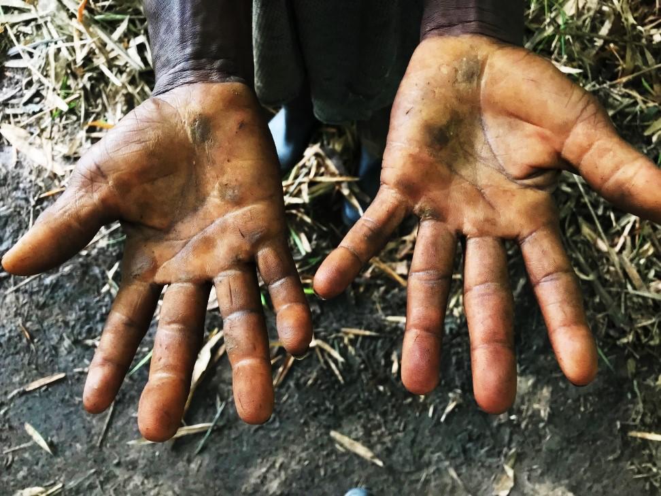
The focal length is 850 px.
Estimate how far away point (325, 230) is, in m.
0.902
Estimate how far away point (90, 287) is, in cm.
87.9
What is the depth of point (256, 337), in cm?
59.5
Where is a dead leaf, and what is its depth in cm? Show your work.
Location: (178, 434)
Opposite edges: (126, 443), (212, 424)
Apparent size = √((212 − 126)² + (443 − 424)²) = 88 px
Real size ≈ 8.5 cm
Depth = focal length × real size ÷ apparent size = 850 × 8.5 ÷ 88 = 82.1 cm
